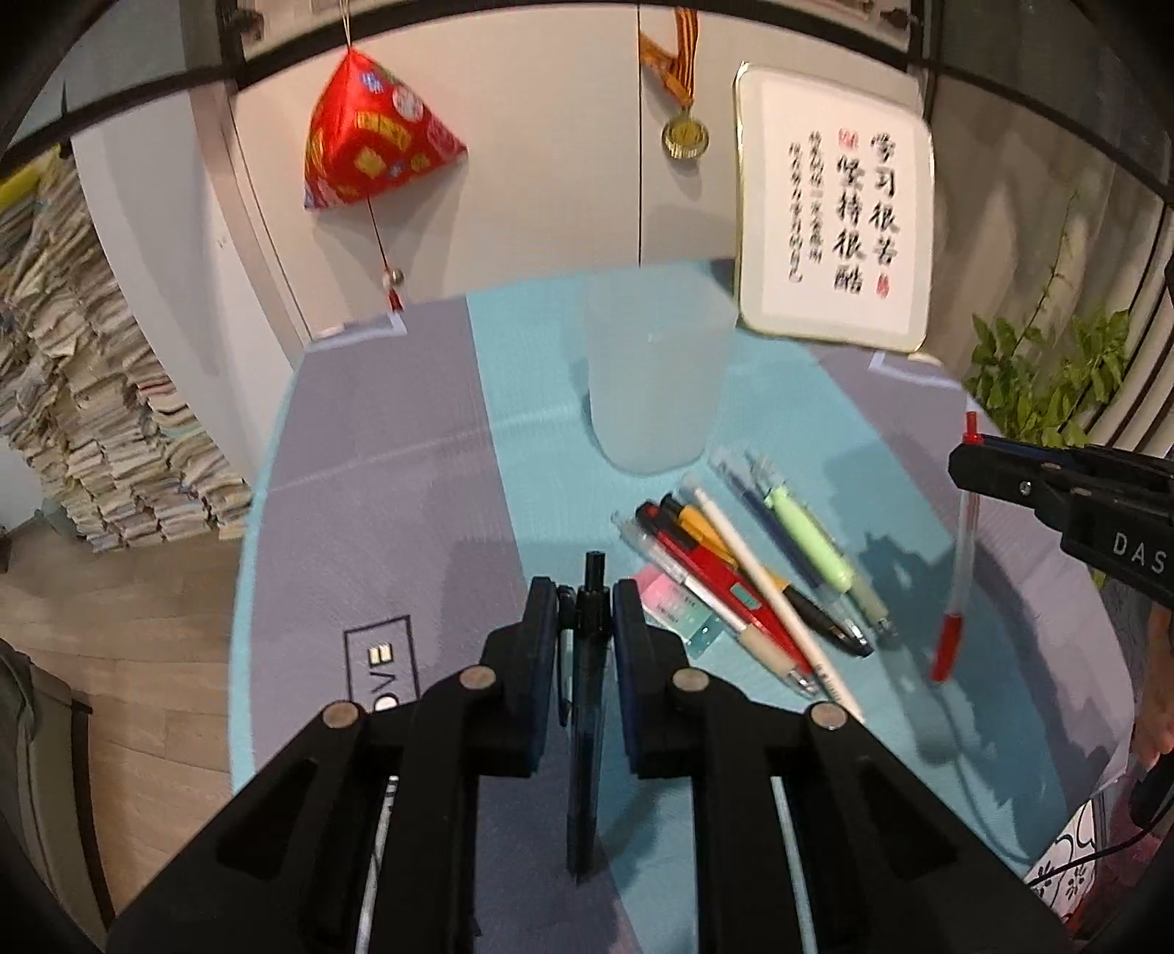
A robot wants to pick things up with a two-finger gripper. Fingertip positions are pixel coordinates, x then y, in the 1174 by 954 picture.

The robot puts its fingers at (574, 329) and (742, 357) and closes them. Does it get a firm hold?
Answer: Yes

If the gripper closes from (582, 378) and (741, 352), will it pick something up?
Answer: Yes

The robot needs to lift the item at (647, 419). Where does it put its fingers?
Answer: [[569, 342], [743, 356]]

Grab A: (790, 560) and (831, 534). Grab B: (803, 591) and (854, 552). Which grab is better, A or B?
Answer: A

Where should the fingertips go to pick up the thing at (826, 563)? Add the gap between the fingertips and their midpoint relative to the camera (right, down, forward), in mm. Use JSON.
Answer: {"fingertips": [[788, 569], [841, 537]], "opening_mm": 41, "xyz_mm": [119, 39, 214]}

